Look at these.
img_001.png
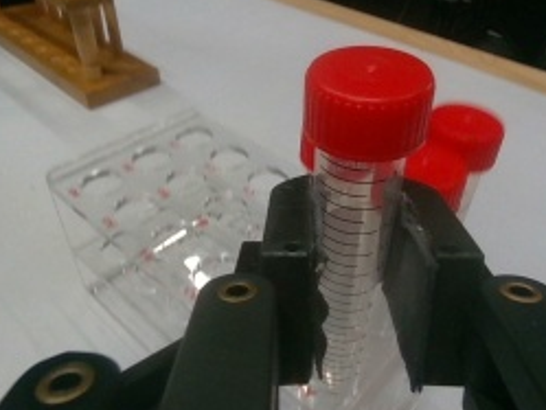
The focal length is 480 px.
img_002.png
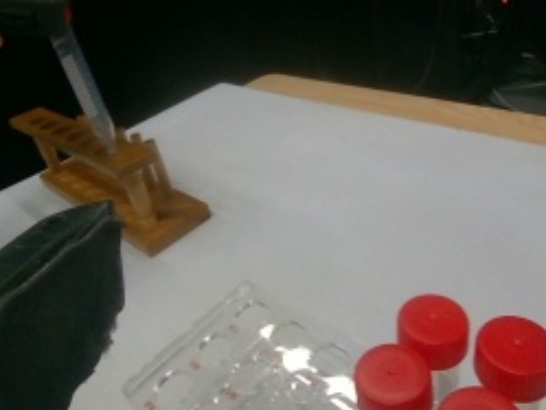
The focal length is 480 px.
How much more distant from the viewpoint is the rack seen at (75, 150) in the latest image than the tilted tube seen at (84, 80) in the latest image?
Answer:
5.6 cm
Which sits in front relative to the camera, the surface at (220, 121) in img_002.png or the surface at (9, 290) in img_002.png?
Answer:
the surface at (9, 290) in img_002.png
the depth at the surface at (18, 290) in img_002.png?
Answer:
6.5 cm
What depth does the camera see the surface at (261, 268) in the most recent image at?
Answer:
36.7 cm
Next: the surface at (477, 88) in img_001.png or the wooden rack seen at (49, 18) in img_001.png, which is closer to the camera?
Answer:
the surface at (477, 88) in img_001.png
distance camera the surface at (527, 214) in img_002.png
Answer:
35.2 cm
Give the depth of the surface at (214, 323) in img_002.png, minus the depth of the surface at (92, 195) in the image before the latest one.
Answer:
4.0 cm
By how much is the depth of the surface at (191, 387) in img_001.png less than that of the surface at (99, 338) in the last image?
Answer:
3.1 cm
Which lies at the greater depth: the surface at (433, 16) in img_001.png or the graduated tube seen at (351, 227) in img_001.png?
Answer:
the surface at (433, 16) in img_001.png
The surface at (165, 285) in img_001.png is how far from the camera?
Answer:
16.4 cm
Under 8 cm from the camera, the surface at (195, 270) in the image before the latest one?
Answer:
no
